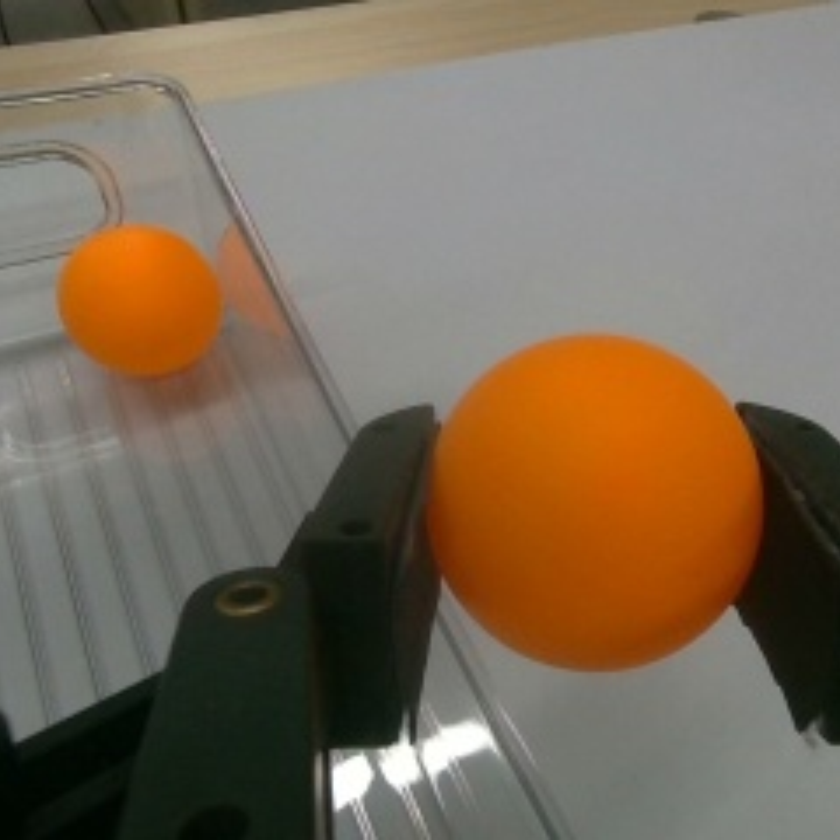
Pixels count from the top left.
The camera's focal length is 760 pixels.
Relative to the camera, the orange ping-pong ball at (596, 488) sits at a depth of 67 millimeters.
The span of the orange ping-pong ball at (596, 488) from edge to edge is 35 millimeters.
